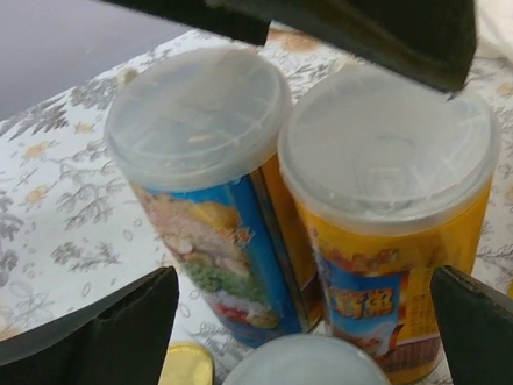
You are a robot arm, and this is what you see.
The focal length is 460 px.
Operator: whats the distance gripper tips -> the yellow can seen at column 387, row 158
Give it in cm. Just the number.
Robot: 4.8
